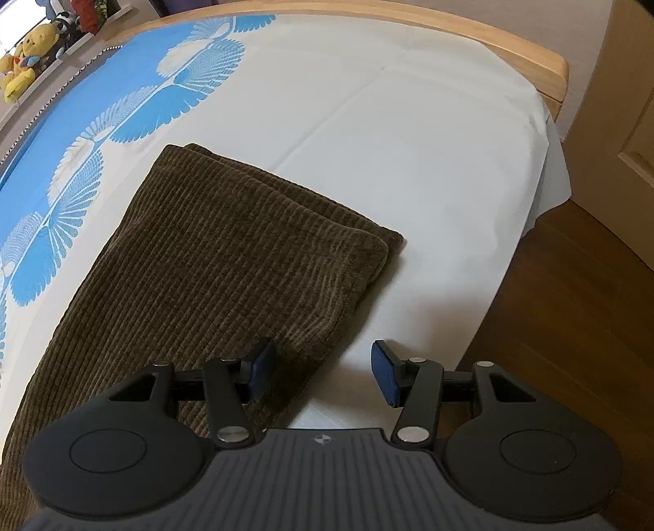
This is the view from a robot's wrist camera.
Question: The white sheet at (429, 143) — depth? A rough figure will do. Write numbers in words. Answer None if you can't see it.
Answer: twenty-two centimetres

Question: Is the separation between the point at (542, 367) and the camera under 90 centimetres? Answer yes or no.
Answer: yes

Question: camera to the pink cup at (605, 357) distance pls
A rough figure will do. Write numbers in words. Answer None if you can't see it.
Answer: None

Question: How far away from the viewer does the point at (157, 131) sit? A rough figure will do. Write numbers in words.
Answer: thirty-two centimetres

